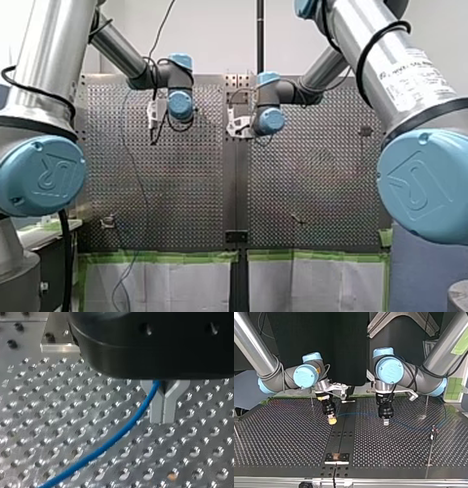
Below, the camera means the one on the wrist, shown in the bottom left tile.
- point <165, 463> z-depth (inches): 9.6
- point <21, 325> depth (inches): 14.3
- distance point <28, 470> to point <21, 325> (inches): 7.5
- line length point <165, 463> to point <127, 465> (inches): 1.2
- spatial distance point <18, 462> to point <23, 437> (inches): 0.9
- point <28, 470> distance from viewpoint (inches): 9.8
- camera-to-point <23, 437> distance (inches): 10.6
